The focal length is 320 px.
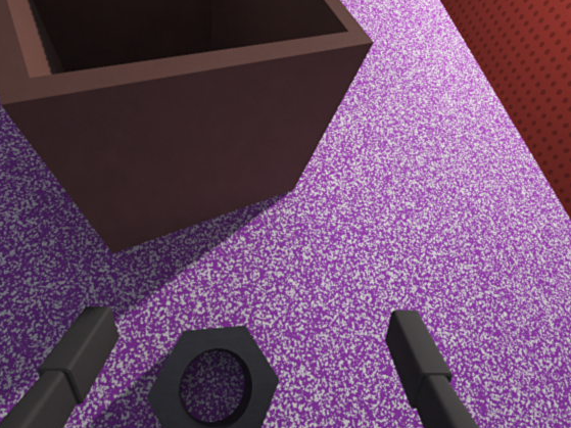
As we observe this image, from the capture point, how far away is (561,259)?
199 mm

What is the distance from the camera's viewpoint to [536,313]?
0.584 feet

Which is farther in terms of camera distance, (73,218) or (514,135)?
(514,135)

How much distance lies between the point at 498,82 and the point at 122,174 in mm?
642

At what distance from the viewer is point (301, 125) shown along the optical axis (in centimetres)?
11.7

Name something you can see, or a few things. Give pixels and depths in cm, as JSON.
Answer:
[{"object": "nut", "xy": [230, 427], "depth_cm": 10.3}, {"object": "bin", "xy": [171, 111], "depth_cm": 8.0}]

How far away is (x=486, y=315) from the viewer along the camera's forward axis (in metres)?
0.170

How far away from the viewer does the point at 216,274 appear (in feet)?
0.470

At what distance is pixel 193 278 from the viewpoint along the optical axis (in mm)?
140

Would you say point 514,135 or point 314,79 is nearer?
point 314,79

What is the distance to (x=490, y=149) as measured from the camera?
0.750ft

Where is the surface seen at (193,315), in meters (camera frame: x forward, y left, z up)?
(0.134, 0.039, -0.043)

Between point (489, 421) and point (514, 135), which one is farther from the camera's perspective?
point (514, 135)

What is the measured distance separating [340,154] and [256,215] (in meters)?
0.068

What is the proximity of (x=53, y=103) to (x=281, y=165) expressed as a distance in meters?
0.089

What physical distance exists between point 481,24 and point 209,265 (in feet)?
2.195

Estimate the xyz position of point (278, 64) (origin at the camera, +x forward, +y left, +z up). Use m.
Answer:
(0.084, 0.002, 0.040)

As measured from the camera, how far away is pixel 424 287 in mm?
167
